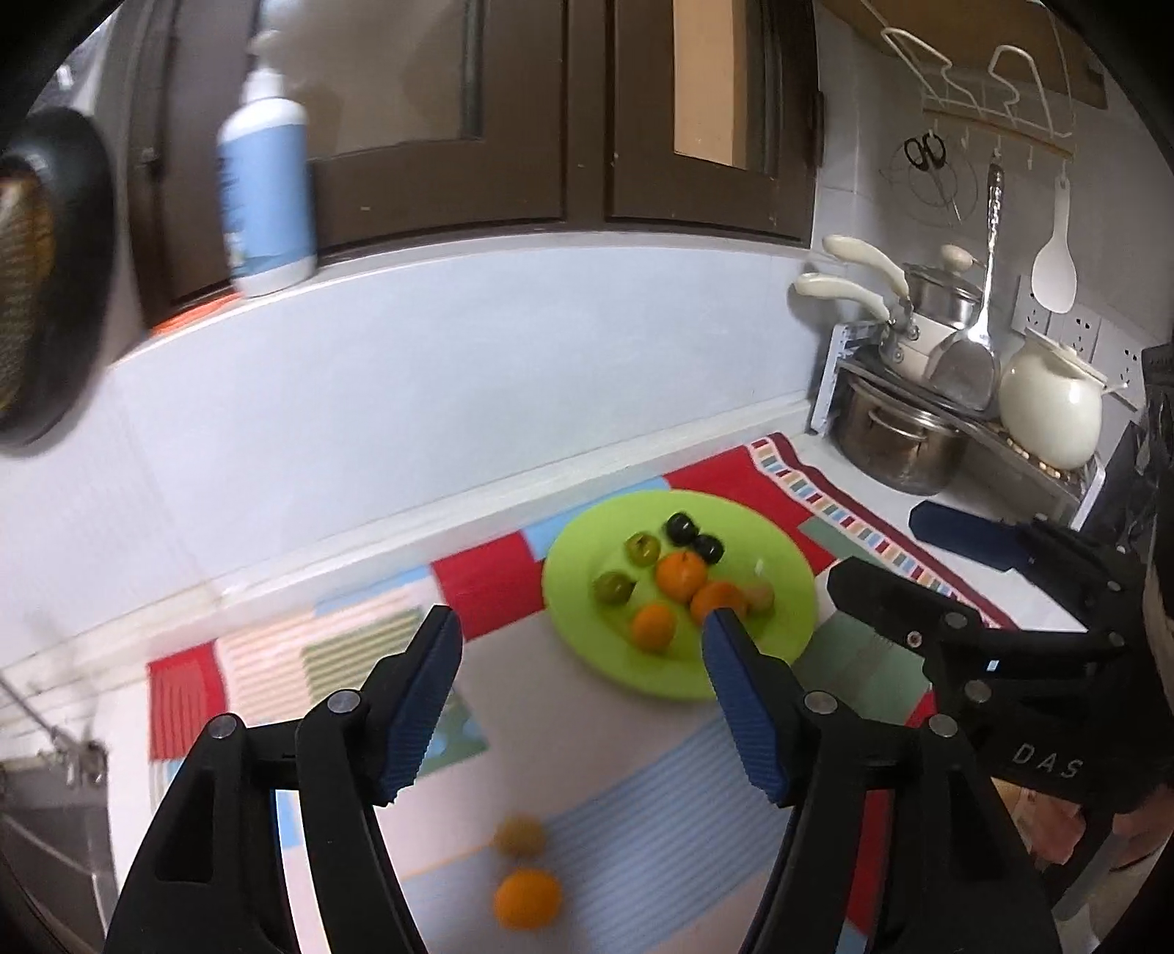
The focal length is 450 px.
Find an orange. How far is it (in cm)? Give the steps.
Position in the image: (682, 571)
Opposite edges: (664, 592), (696, 554)
Size in pixels = √((696 − 664)² + (592 − 554)²) = 50 px
Real size ≈ 3.7 cm
Distance from the camera = focal length × real size ÷ size in pixels = 450 × 3.7 ÷ 50 = 33.3 cm
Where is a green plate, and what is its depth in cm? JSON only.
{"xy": [588, 548], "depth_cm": 36.8}
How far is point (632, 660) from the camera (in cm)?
28.3
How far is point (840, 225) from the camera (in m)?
0.454
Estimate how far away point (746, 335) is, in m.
0.435
